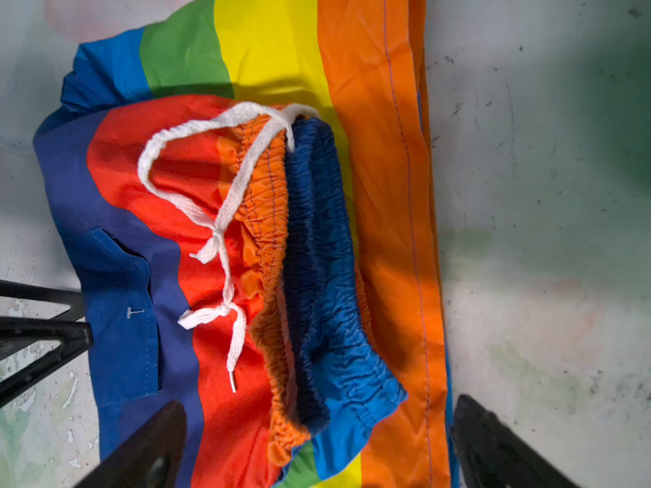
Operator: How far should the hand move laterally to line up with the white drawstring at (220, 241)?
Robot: It's 5.0 centimeters to the left.
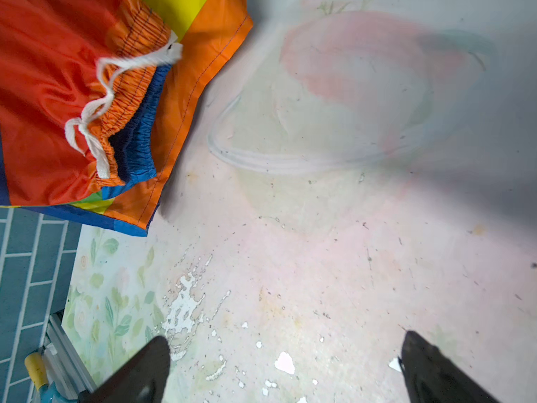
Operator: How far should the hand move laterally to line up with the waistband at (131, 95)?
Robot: It's 14.4 centimeters to the left.
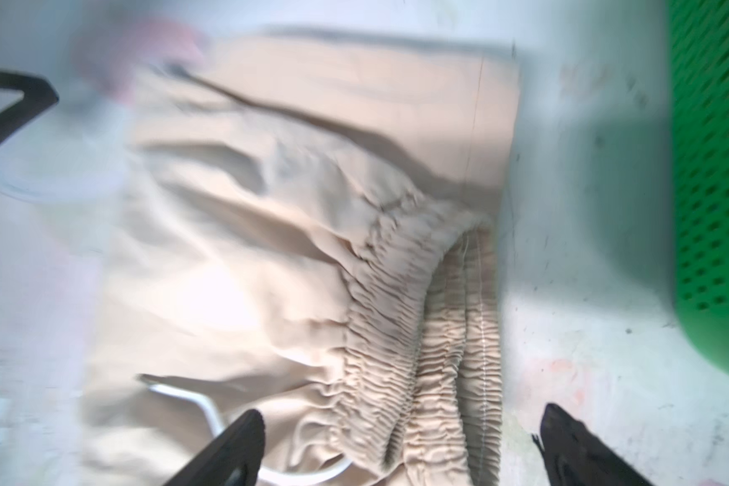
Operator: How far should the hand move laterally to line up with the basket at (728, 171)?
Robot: It's 14.5 centimeters to the right.
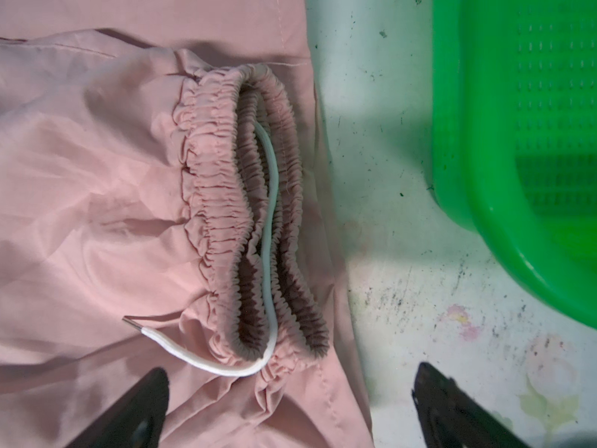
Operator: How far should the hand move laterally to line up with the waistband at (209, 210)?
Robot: It's 4.0 centimeters to the left.
